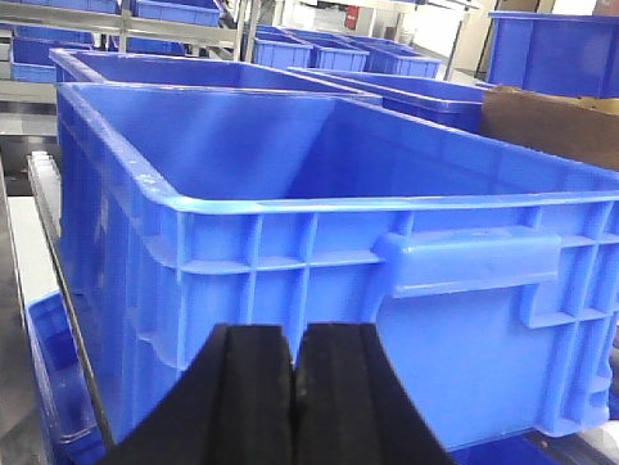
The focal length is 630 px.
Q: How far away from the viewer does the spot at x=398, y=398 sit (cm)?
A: 9.4
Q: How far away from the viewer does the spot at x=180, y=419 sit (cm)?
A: 8.4
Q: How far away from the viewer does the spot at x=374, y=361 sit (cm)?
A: 10.3
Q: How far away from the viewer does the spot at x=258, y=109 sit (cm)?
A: 69.7
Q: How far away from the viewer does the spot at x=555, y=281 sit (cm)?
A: 39.5
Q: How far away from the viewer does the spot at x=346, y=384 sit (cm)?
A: 9.7
